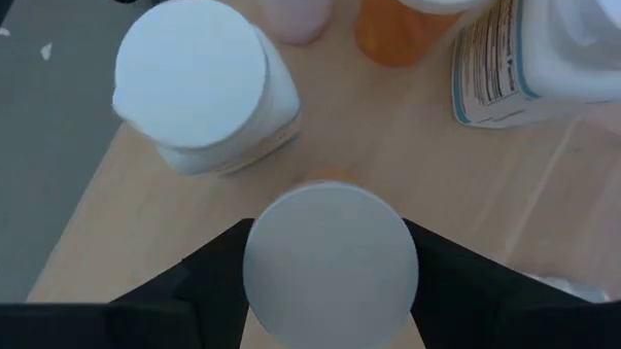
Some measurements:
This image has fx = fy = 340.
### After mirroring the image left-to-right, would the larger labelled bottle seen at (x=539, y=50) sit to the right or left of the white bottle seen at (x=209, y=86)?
left

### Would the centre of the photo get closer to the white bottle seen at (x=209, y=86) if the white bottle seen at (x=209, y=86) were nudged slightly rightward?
yes

